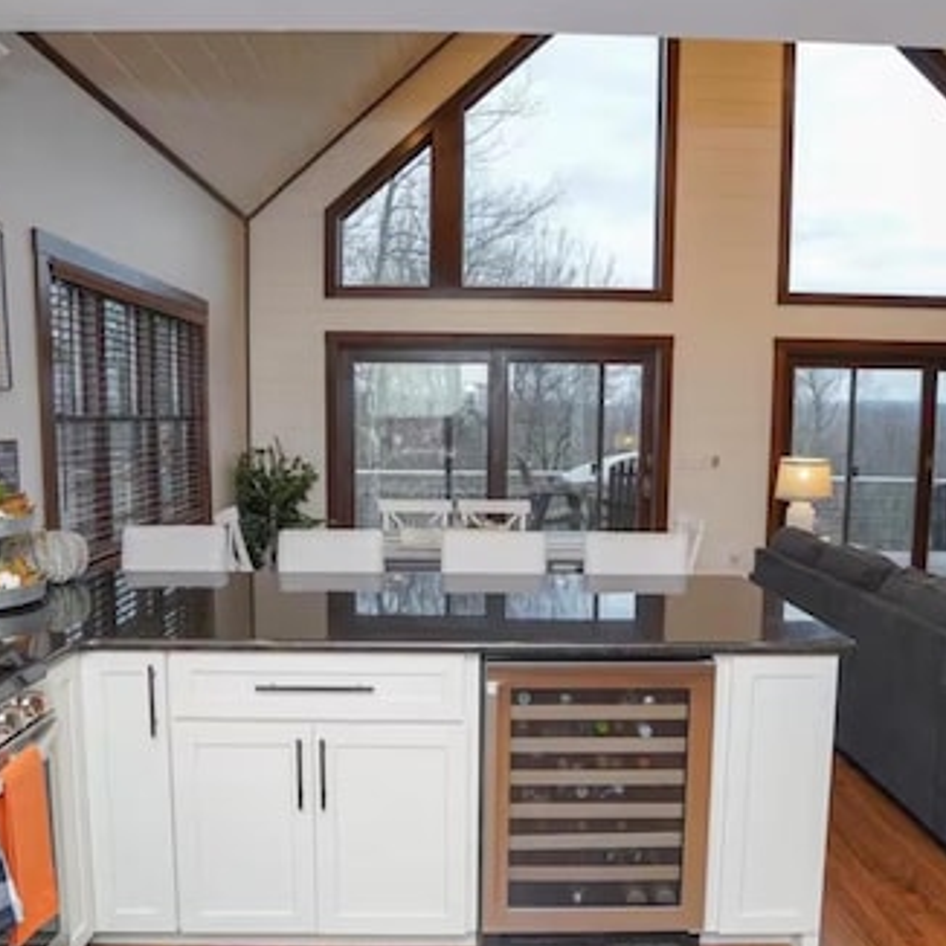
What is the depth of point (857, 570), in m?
3.727
